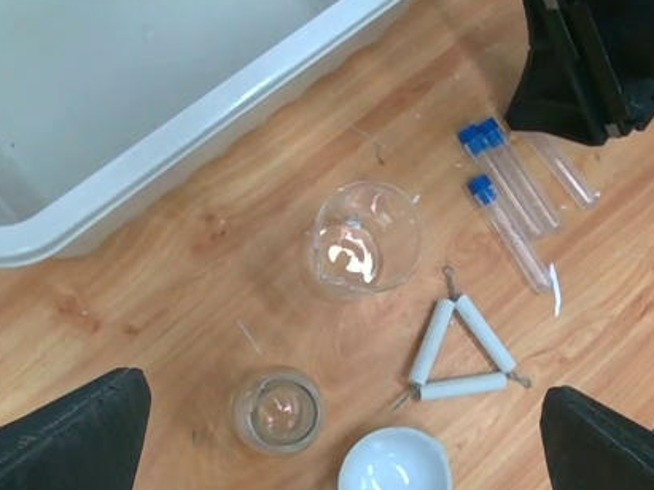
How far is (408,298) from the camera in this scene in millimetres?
415

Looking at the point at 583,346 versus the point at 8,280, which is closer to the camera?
the point at 8,280

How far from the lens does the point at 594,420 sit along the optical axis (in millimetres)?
115

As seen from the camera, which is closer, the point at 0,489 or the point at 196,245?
the point at 0,489

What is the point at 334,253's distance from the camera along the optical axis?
0.413 meters

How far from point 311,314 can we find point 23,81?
0.209 meters

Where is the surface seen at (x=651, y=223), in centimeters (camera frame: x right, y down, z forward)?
(21.7, -1.4, 45.5)

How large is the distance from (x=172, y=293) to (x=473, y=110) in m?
0.222

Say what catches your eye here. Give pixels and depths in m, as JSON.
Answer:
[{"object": "white dome", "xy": [395, 484], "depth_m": 0.377}, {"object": "white triangle", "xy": [462, 353], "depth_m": 0.413}, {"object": "white bin", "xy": [183, 123], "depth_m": 0.260}]

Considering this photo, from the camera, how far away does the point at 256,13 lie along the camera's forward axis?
431mm

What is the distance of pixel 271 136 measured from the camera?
0.420 m

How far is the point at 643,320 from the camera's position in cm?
44.0

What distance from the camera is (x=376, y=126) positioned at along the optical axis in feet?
1.423

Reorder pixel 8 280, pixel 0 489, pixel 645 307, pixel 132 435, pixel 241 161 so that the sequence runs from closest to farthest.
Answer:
pixel 0 489 < pixel 132 435 < pixel 8 280 < pixel 241 161 < pixel 645 307

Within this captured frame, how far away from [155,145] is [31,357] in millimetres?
179

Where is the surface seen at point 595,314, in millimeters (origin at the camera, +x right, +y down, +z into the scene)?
(173, 45, 435)

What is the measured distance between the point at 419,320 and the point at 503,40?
7.73 inches

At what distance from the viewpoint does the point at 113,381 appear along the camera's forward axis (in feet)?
0.444
